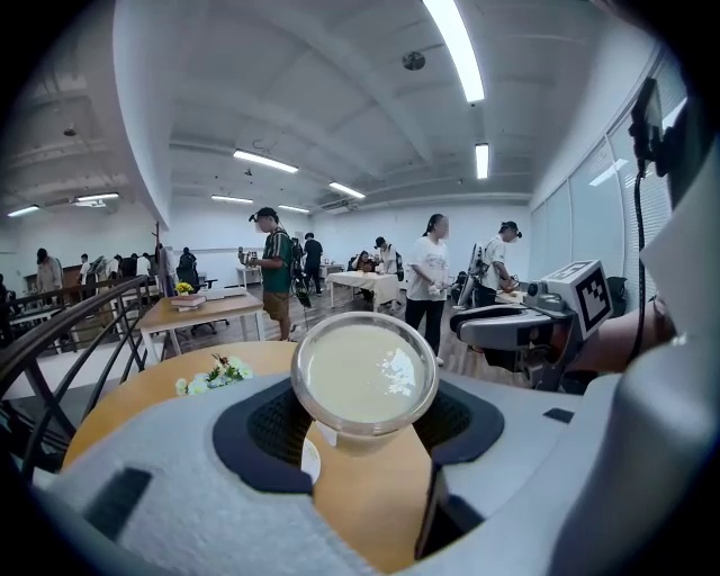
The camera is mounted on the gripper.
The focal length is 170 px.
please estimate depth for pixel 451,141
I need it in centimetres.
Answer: About 262.3 centimetres
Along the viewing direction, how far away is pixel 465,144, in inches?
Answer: About 102.9 inches
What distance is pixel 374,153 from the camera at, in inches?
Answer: About 133.6 inches
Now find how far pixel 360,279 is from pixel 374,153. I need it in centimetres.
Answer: About 303.0 centimetres
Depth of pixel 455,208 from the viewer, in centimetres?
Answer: About 408.0 centimetres
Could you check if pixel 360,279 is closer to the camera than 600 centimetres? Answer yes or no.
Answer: Yes
